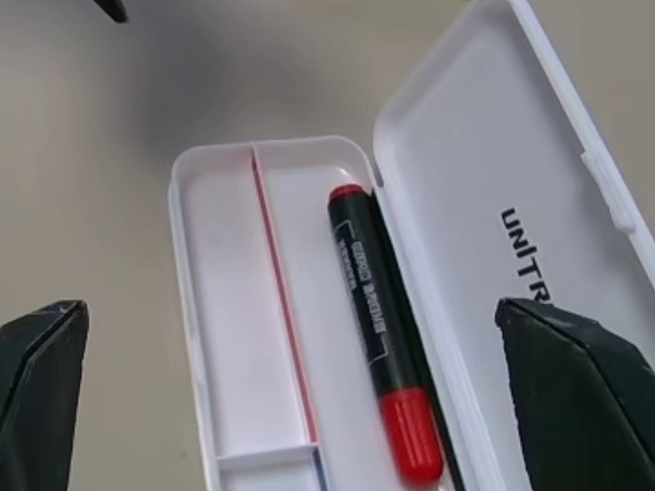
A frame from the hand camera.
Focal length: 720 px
<question>What distance separates point (x=208, y=24) from point (x=377, y=411)? Give it in millimetres.</question>
<answer>They're about 211 millimeters apart.</answer>
<question>Would you say point (x=568, y=326) is behind point (x=377, y=411), depth-wise, from the camera's view? Return a boolean.</question>
<answer>false</answer>
<question>Measure point (x=110, y=317) to point (x=513, y=208), straight line. Give it in millimetres.</question>
<answer>They're about 150 millimeters apart.</answer>
